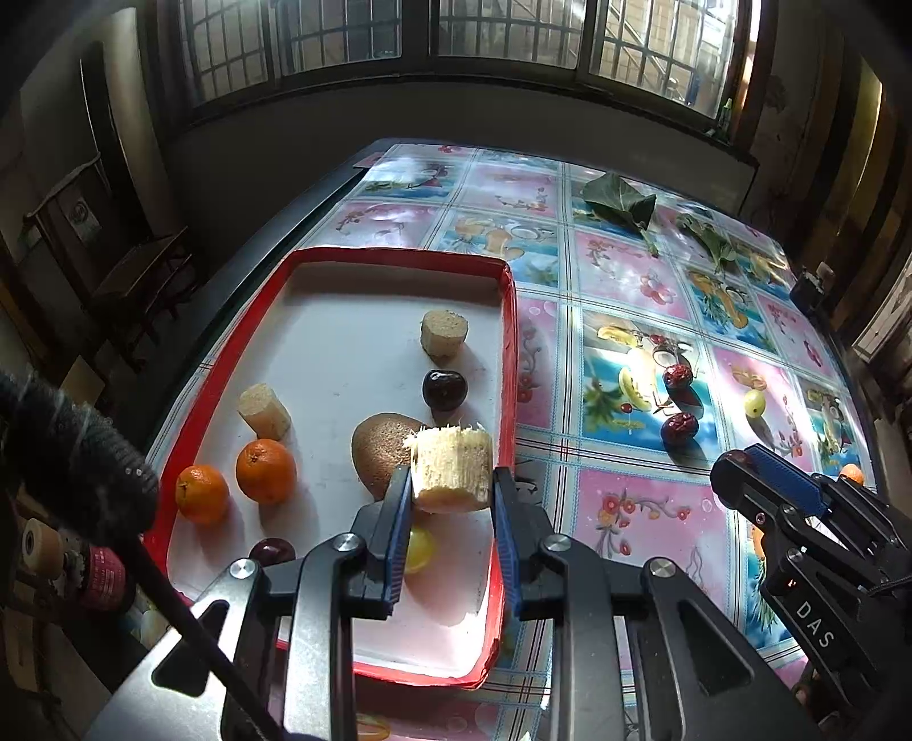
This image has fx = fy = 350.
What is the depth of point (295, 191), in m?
1.28
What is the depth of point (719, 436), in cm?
21.8
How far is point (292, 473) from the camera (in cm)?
18.0
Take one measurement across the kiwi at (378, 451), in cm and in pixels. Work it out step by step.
True span ≈ 4.1 cm
Edge pixels: (364, 484), (396, 413)
Apparent span = √((396 − 364)² + (484 − 413)²) = 78 px
